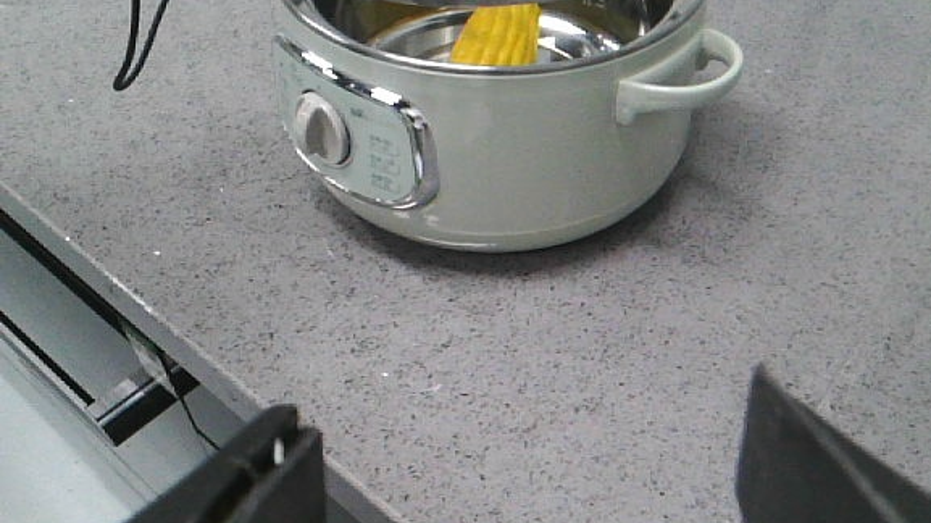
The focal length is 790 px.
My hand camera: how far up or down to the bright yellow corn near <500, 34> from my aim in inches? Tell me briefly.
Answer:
Should be 0.7 inches up.
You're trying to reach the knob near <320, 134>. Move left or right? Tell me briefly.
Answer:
Left, I think.
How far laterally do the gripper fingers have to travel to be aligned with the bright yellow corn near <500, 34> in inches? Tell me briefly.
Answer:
Roughly 0.5 inches left.
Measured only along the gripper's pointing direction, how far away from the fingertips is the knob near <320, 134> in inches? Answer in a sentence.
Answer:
I'd say 11.8 inches.
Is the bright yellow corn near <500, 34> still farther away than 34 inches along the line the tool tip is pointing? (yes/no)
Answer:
No.
